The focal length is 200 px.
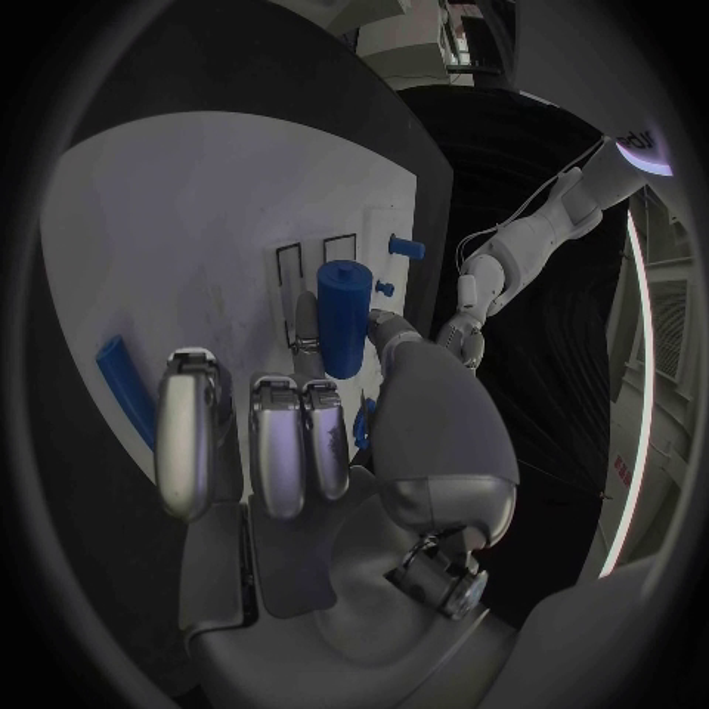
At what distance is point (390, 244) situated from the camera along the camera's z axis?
227mm

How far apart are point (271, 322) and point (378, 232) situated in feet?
0.48

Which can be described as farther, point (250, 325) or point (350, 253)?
point (350, 253)

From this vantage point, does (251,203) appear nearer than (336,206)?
Yes

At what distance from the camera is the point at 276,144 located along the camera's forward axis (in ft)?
0.30

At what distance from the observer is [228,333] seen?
105mm

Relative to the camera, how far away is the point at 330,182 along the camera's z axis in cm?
13.4

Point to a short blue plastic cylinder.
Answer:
(341, 315)

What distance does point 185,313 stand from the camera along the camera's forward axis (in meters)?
0.08

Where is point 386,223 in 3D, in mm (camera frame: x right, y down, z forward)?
(43, -122, 212)

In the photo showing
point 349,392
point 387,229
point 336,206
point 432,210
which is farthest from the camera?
point 432,210

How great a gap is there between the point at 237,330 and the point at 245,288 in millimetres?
21

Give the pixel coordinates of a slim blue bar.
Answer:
[124, 390]

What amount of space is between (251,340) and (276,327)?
0.067 feet

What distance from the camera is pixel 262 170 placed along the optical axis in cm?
9.1

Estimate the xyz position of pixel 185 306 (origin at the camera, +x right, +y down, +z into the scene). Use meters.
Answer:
(-0.083, -0.019, 0.080)

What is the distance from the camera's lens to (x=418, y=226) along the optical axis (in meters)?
0.32

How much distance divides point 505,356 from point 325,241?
0.96 meters

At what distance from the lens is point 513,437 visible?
72.0cm
